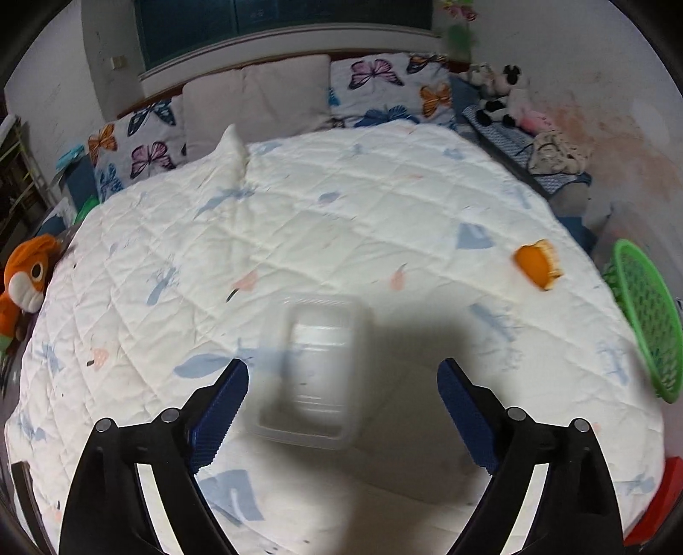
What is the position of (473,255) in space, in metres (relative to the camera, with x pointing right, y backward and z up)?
(0.120, -0.215, 0.031)

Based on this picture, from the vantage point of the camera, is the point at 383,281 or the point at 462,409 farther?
the point at 383,281

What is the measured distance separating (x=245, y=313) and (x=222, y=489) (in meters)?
0.13

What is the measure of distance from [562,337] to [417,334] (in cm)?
13.6

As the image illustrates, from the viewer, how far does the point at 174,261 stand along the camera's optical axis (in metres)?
0.23

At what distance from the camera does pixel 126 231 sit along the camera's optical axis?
273 mm

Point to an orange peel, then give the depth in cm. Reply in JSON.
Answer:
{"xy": [535, 265], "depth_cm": 18.2}

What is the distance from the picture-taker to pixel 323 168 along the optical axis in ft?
1.02

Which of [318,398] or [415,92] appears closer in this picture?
[318,398]

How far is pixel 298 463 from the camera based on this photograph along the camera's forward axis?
12.9cm

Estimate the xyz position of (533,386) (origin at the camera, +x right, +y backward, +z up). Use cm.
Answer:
(13.9, -14.3, -7.0)

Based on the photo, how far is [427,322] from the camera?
179mm

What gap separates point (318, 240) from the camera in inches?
9.11

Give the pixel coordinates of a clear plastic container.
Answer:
(312, 367)

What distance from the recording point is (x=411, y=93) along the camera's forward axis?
0.81 m

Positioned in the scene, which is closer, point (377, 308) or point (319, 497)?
point (319, 497)

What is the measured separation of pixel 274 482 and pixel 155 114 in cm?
118.2

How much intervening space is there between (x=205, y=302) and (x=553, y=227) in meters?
0.39

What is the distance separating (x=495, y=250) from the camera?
8.60 inches

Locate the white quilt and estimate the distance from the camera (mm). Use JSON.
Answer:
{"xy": [342, 222], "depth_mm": 244}

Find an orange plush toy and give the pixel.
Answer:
(26, 273)
